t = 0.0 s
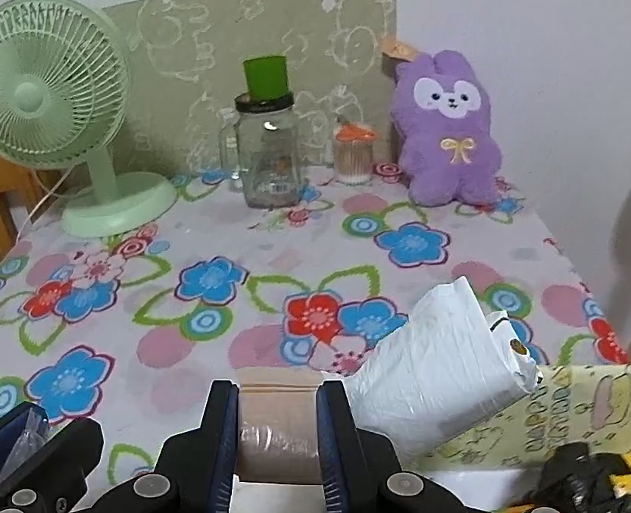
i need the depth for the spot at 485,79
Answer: 63.6 cm
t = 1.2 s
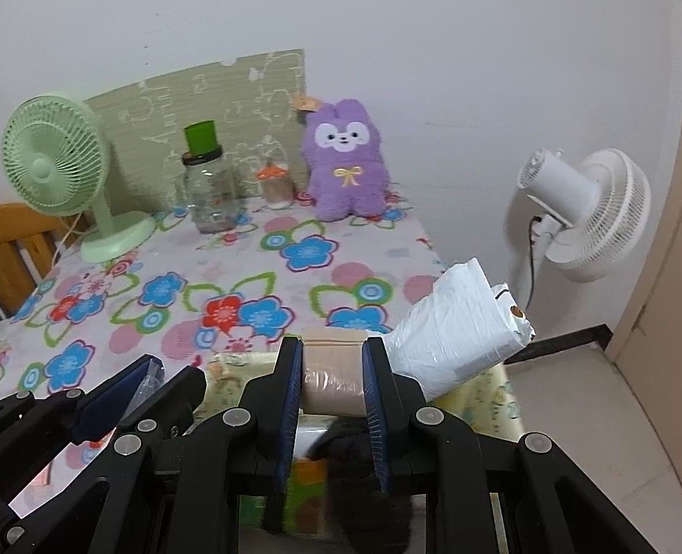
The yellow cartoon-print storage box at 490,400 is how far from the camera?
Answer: 20.5 cm
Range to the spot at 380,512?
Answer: 17.5 cm
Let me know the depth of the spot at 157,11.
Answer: 45.7 cm
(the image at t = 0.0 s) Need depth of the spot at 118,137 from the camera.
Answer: 68.5 cm
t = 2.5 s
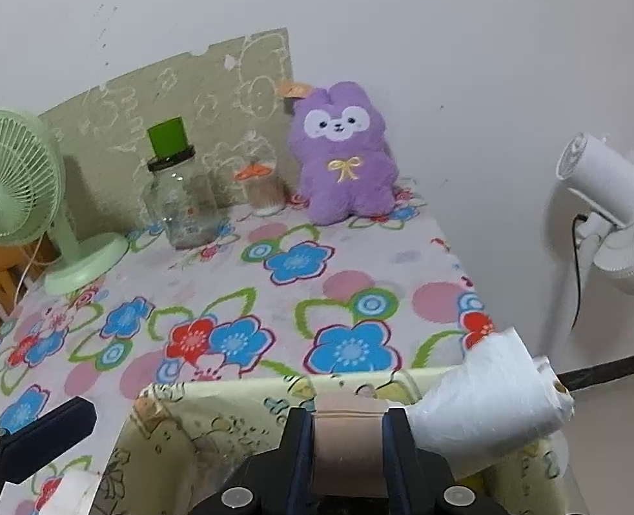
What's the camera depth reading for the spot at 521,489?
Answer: 12.5 cm
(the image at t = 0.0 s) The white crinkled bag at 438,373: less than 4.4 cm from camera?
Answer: no
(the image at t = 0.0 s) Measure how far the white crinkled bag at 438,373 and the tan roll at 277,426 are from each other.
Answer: 4.3 cm
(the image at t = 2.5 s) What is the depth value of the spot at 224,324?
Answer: 39.6 cm
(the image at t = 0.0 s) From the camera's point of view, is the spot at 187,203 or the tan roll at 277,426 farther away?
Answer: the spot at 187,203
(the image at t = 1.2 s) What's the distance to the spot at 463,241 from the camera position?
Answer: 81.7 cm
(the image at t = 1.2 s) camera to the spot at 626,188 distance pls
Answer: 46.6 cm
